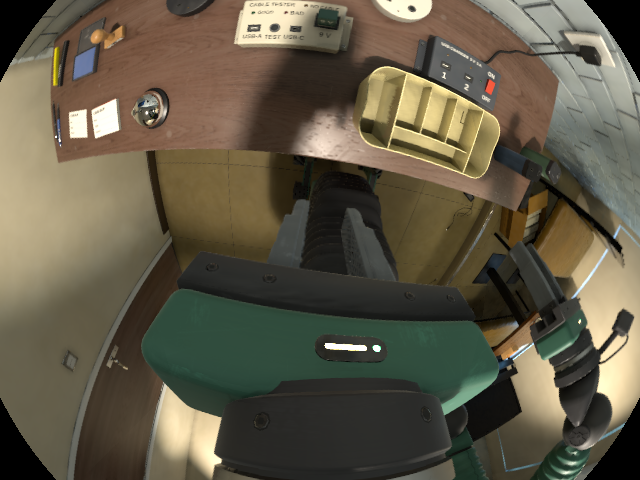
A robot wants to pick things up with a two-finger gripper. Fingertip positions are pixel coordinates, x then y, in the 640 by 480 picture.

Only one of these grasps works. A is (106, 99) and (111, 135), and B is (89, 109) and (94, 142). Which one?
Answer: A

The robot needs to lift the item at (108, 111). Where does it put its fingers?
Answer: [[105, 99], [108, 136]]

